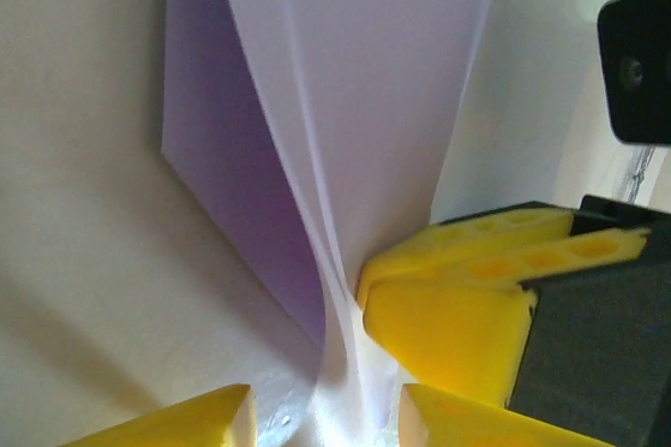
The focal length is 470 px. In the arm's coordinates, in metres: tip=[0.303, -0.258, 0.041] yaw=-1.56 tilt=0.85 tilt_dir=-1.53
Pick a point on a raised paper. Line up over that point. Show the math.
Raised paper: pixel (354, 89)
Going straight down, the gripper lands at: (249, 358)
Gap right in the image ≈ 0.034 m
Gap up in the image ≈ 0.056 m
Image right, in the arm's axes = (cos(yaw), sin(yaw)) = (cos(-1.56), sin(-1.56)) = (0.011, -1.000)
Image up, in the arm's axes = (-sin(yaw), cos(yaw)) = (1.000, 0.011)
Move = gap right × image right + gap up × image up = 0.034 × (0.011, -1.000) + 0.056 × (1.000, 0.011) = (0.056, -0.033) m
New position = tip + move = (0.303, -0.258) + (0.056, -0.033) = (0.359, -0.291) m
Length of the move = √(0.056² + (-0.033)²) = 0.065 m
Already lined up (within 0.02 m)? 0.065 ≥ 0.02, so no
